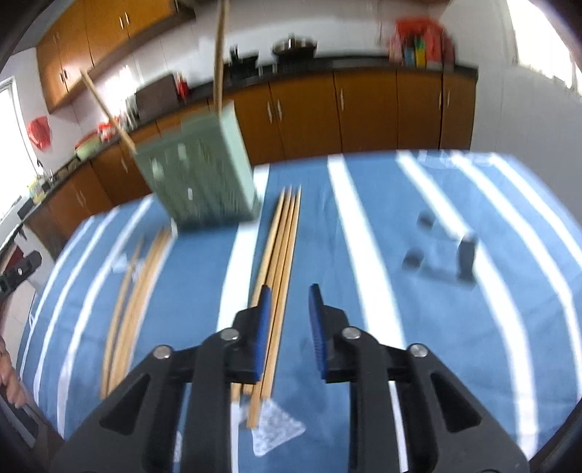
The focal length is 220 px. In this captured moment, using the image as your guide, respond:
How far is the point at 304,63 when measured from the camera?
1172 millimetres

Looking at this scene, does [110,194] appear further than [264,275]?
Yes

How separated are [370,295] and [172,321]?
0.642 ft

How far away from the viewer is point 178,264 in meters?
0.26

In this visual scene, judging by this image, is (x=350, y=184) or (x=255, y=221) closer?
(x=255, y=221)

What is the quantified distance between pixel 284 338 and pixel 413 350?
0.12 meters

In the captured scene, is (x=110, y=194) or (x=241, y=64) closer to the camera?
(x=241, y=64)

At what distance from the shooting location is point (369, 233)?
237mm

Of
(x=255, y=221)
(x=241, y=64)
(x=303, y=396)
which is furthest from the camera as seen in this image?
(x=241, y=64)

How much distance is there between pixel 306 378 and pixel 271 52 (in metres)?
1.67

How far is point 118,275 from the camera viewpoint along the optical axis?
0.26 meters

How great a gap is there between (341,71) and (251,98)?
0.55 metres

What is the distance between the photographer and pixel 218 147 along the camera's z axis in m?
0.21

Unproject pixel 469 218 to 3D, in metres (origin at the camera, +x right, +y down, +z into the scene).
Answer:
(0.234, -0.024, 0.221)

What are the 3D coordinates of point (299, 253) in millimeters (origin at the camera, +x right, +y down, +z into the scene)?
(10, 17, 234)

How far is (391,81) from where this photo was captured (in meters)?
1.02

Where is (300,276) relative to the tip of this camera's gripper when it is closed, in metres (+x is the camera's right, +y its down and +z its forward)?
(0.009, 0.001, 0.084)

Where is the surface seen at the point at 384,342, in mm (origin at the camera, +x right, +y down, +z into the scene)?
(74, 82, 150)

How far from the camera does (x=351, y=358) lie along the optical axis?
0.07 metres

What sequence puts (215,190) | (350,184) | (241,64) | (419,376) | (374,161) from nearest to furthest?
(419,376) < (215,190) < (350,184) < (374,161) < (241,64)

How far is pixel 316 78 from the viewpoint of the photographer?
3.392 feet

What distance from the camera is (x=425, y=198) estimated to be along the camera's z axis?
0.26 metres

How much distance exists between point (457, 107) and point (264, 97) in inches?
54.15

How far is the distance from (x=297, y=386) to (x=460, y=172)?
407 millimetres

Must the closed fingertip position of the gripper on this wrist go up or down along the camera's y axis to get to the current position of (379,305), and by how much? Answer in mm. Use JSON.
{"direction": "down", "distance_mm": 22}

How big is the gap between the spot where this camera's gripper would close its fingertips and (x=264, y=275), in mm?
90

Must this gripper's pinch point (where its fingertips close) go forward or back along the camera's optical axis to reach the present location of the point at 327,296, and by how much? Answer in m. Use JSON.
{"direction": "forward", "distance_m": 0.063}
